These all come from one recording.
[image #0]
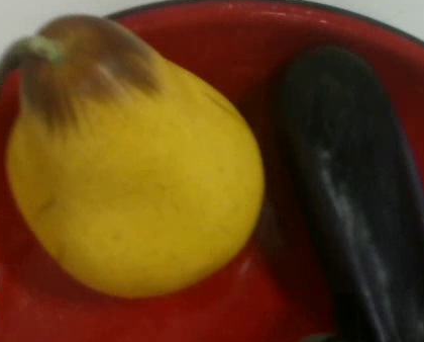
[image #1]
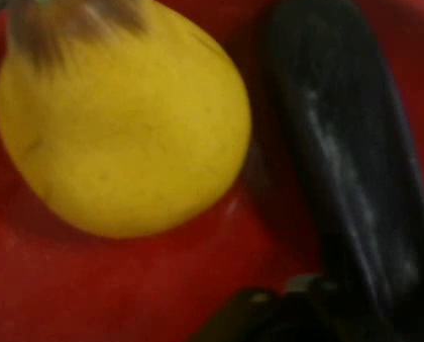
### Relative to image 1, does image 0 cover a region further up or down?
Up.

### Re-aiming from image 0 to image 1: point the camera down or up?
Down.

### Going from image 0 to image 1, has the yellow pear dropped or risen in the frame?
Risen.

